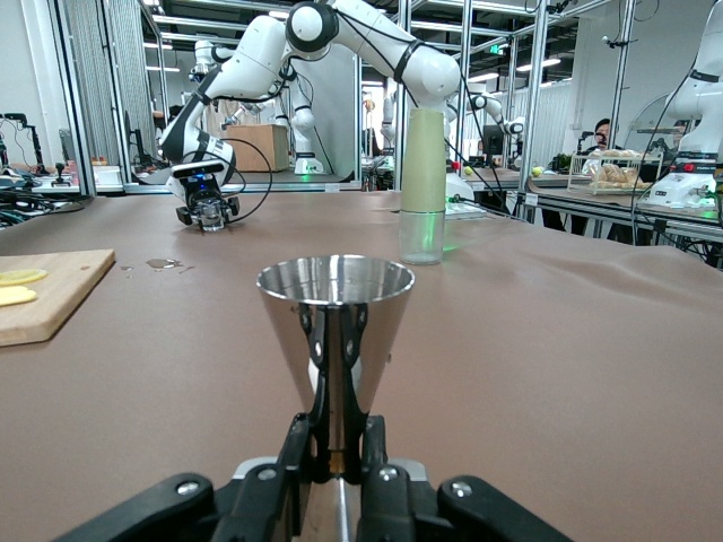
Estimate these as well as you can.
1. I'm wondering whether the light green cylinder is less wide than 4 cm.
nope
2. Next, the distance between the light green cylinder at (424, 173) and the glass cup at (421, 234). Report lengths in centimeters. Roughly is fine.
9
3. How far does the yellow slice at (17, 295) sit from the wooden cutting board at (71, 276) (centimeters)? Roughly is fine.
10
